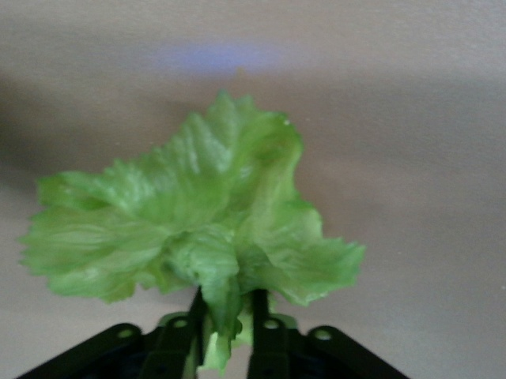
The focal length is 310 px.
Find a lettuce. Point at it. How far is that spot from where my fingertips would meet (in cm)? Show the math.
Where the fingertips would meet: pixel (234, 302), depth ≈ 16.4 cm
Lettuce: pixel (206, 211), depth ≈ 11.6 cm
Forward = object depth − fingertip depth = 11.6 − 16.4 = -4.8 cm
Right of the fingertips ≈ -0.7 cm
Down from the fingertips ≈ -5.2 cm
Distance = √(forward² + right² + down²) = √((-4.8)² + (-0.7)² + (-5.2)²) = 7.1 cm
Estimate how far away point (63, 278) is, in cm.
10.9
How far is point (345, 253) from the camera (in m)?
0.12
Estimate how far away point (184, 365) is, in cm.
9.0
